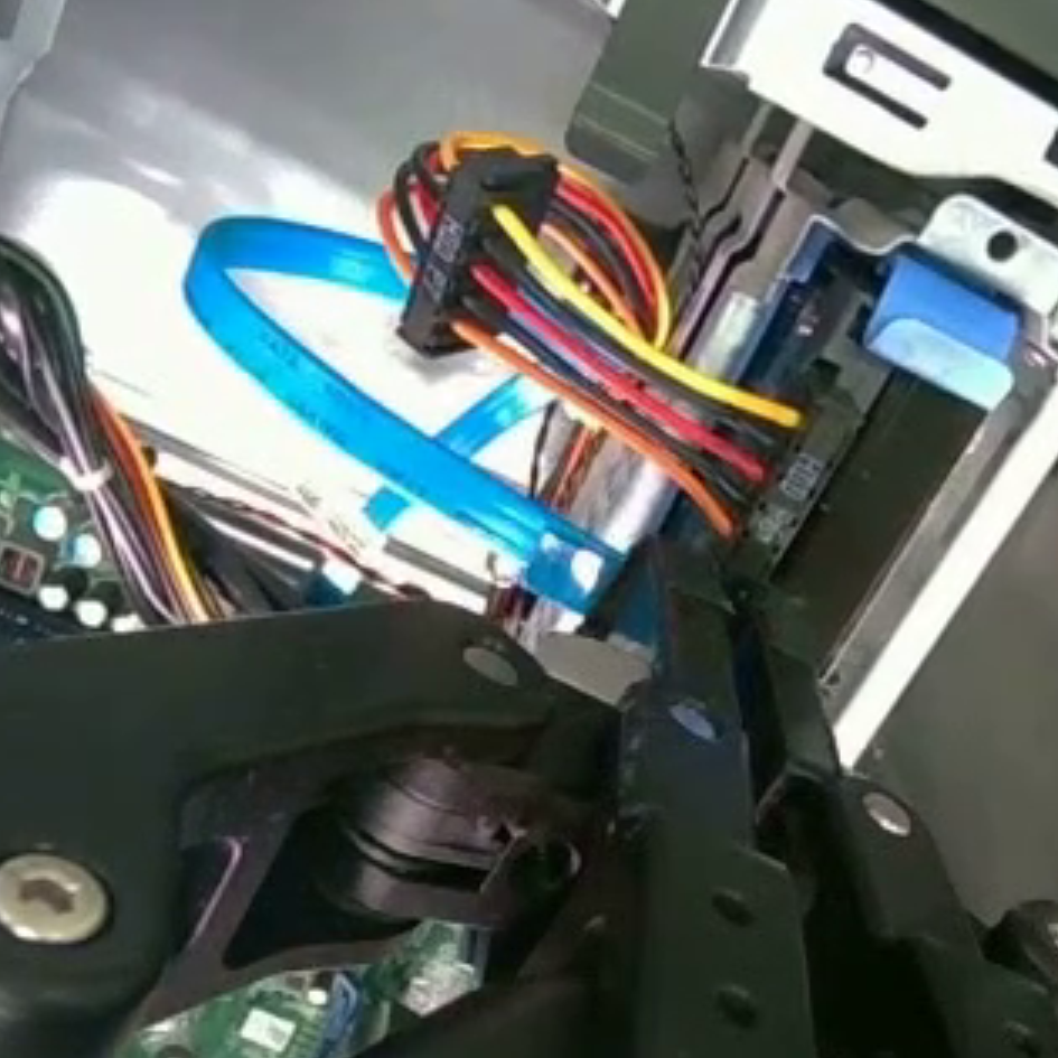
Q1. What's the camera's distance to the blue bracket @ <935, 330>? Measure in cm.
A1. 14.8

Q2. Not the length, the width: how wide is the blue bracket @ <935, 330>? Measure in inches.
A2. 0.7

